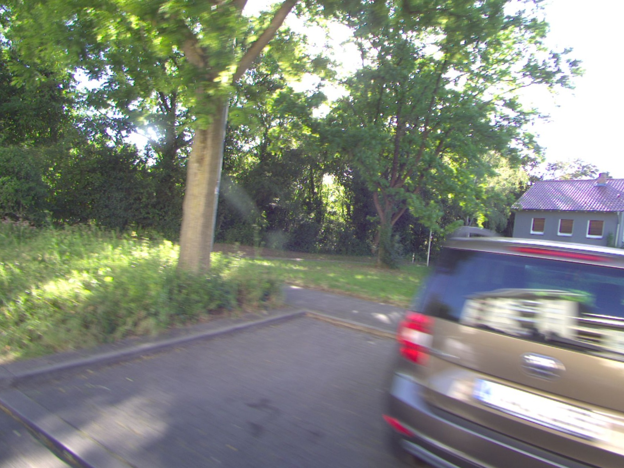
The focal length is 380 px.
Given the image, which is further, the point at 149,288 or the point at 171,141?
the point at 171,141

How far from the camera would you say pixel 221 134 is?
22.0 ft

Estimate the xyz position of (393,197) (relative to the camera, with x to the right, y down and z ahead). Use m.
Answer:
(3.99, -1.74, 18.83)

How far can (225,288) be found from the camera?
19.2ft

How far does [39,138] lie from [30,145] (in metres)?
1.72

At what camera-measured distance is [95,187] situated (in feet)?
53.1

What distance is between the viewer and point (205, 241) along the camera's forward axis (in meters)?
6.54

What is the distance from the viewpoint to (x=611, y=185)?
110 ft

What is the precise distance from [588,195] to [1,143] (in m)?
40.0

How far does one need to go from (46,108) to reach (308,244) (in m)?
15.8

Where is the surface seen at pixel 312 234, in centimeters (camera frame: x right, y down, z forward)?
(0, 2, 2588)

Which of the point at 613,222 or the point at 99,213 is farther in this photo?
the point at 613,222

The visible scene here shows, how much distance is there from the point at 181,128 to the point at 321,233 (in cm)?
2447

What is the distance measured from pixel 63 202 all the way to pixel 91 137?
3017mm

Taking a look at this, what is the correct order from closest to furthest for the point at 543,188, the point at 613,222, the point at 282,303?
the point at 282,303 → the point at 613,222 → the point at 543,188

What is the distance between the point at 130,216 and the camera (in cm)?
1717

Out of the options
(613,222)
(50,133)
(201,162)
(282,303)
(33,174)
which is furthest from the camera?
(613,222)

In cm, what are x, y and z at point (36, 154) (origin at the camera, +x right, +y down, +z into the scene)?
(-1137, -316, 1631)

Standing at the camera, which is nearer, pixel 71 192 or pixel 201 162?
pixel 201 162

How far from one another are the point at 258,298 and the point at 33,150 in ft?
49.5

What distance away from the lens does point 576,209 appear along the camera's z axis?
31280mm

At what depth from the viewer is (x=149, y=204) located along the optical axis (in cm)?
1775

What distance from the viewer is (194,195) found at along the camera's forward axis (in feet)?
21.3
